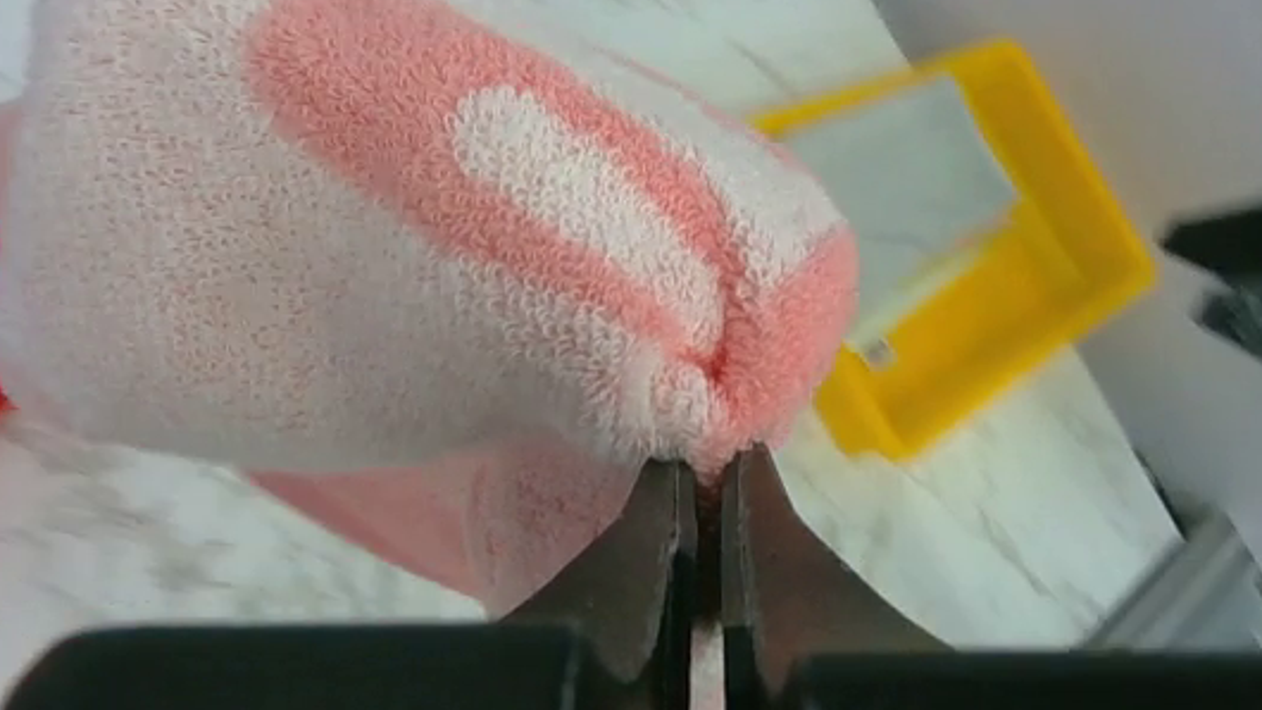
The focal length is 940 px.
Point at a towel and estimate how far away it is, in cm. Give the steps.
Location: (355, 237)
Opposite edges: (29, 78), (800, 408)
Span in pixels = sqrt((800 - 29)**2 + (408 - 78)**2) = 839 px
True span ~ 12.5 cm
Depth = focal length * true span / span in pixels = 940 * 12.5 / 839 = 14.0 cm
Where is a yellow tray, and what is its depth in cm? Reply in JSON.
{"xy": [1065, 263], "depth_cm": 84.2}
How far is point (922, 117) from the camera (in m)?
0.704
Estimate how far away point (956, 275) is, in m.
0.758
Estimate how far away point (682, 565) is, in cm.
9.4
